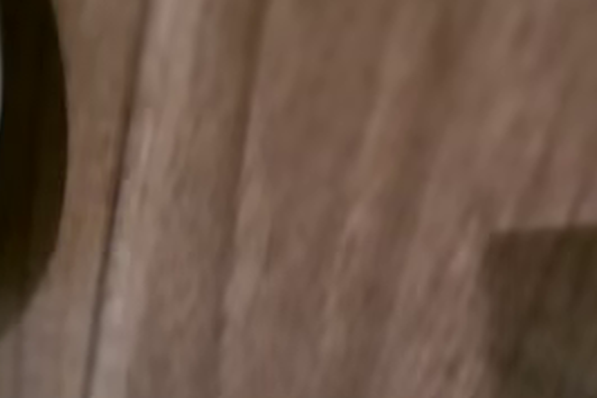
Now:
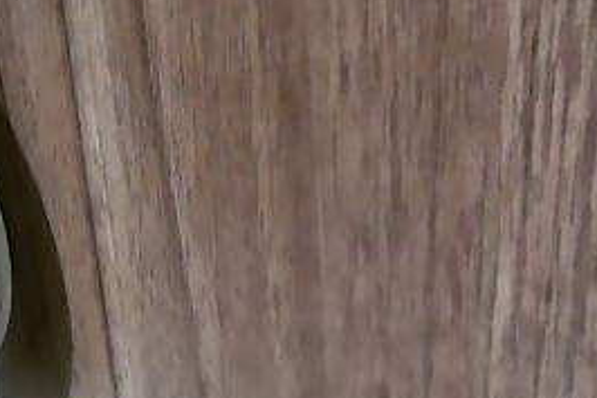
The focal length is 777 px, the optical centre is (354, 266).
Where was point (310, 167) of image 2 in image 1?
[445, 120]
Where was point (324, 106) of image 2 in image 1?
[486, 59]
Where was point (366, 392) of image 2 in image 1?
[430, 365]
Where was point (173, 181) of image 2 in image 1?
[259, 96]
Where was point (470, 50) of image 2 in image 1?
out of view
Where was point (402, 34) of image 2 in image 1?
out of view
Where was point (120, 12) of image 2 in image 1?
out of view
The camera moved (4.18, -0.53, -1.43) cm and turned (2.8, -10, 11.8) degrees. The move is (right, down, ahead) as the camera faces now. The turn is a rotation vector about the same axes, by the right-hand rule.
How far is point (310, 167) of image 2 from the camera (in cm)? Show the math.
Match in image 1: (445, 120)
Lens distortion: small
Without the rotation = (445, 120) rotated by (-2.8, 10, -11.8) degrees = (555, 125)
Parallax in x = 555 − 310 = 245 px
Pixels from centre = 555 − 354 = 201 px
Depth = (focal length × move right − pixels from centre × move ahead) ÷ parallax = (777 × 4.18 − 201 × (-1.43)) ÷ 245 = (3247.86 − (-287.43)) ÷ 245 = 3535.29 ÷ 245 = 14.4 cm
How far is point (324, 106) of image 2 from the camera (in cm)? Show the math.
Match in image 1: (486, 59)
Lens distortion: small
Without the rotation = (486, 59) rotated by (-2.8, 10, -11.8) degrees = (584, 54)
Parallax in x = 584 − 324 = 260 px
Pixels from centre = 584 − 354 = 230 px
Depth = (focal length × move right − pixels from centre × move ahead) ÷ parallax = (777 × 4.18 − 230 × (-1.43)) ÷ 260 = (3247.86 − (-328.9)) ÷ 260 = 3576.76 ÷ 260 = 13.8 cm
